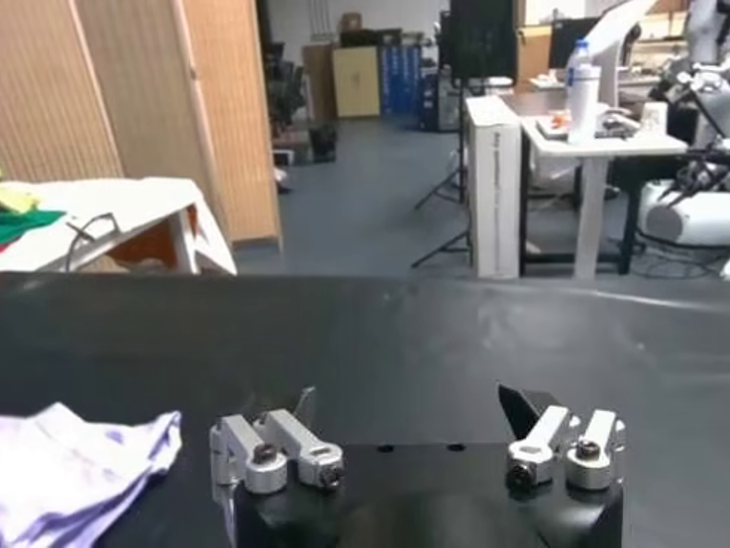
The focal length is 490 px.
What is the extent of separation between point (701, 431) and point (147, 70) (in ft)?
7.79

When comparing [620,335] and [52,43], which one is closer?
[620,335]

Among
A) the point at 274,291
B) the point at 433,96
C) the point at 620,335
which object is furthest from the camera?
the point at 433,96

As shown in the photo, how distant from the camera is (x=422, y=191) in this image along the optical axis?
3856 millimetres

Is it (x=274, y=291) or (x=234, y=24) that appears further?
(x=234, y=24)

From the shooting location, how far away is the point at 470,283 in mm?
621

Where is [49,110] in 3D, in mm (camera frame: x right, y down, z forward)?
(-1386, -716, 2209)

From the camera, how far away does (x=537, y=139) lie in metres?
1.36

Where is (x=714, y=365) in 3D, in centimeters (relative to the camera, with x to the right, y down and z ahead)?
(32.4, 8.5, 43.4)

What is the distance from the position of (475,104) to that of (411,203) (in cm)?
205.2

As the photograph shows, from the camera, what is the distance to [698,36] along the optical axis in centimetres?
224.5

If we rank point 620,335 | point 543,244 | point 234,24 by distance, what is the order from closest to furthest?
point 620,335 < point 234,24 < point 543,244

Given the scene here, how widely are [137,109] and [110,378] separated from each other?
208.4 centimetres

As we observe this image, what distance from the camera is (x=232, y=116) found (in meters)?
2.55

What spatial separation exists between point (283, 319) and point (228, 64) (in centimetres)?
222.8

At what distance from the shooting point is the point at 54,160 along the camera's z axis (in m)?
2.29

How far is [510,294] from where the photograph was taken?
1.926 feet

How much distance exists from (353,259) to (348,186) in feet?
5.00

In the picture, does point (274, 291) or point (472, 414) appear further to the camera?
point (274, 291)

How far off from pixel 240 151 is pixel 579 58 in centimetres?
183.7

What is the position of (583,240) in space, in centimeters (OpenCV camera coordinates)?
(66.7, -10.2, 146.2)

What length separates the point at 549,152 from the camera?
1.25 metres

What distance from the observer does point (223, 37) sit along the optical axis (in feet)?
7.87
